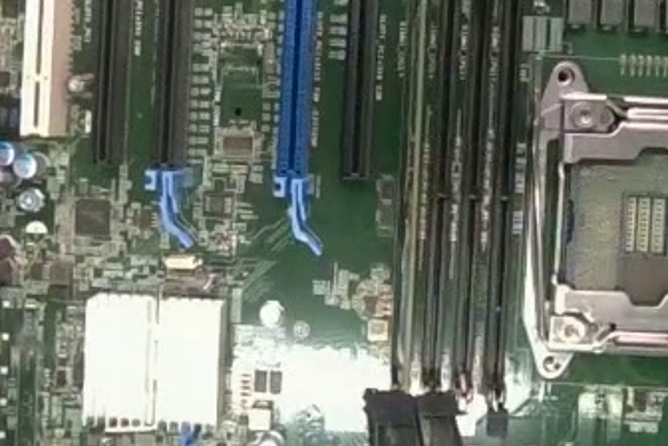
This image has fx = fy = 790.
### Compared with the spot now at the image centre, does the square metal-framed processor socket slip out of the picture earlier or later when the camera turns right?
Options: later | earlier
later

### With 12 o'clock as straight ahead, which is closer to the direction of the square metal-framed processor socket for a viewer in front of the camera looking back at it: 3 o'clock or 9 o'clock?
Options: 9 o'clock | 3 o'clock
9 o'clock

